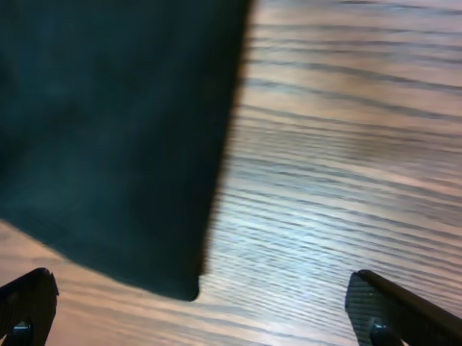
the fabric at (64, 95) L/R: Left.
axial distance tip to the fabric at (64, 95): 9.1 centimeters.
